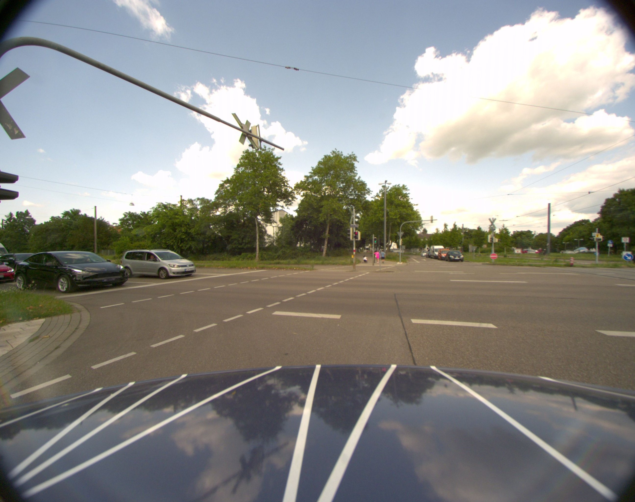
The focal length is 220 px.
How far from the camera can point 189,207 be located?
34.4 meters

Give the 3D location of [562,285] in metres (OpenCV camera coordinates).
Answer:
(10.39, 1.36, 9.49)

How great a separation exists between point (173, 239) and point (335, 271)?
86.2 feet

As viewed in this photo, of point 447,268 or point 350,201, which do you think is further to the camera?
point 350,201

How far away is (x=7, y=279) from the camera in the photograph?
11587 mm

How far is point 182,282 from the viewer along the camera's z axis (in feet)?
37.8

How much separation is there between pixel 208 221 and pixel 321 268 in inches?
718

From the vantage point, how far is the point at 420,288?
929cm

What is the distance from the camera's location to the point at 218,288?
9735mm

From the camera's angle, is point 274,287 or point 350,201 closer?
point 274,287

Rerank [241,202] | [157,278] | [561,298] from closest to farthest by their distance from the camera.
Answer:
1. [561,298]
2. [157,278]
3. [241,202]

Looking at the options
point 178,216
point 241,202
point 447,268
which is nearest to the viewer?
point 447,268

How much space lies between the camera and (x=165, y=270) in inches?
468

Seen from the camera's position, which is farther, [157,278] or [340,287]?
[157,278]

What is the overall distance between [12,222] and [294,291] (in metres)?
112

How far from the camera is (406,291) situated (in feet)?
28.1

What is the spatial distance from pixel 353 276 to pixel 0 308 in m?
12.9

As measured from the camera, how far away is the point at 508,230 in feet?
141

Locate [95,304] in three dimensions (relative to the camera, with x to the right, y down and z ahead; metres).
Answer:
(-7.20, 1.65, 7.20)

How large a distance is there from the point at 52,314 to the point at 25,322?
50cm

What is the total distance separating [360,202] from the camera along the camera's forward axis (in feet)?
97.8

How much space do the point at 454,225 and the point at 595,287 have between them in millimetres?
36783

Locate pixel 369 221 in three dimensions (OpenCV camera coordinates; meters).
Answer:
(8.89, -5.65, 39.09)
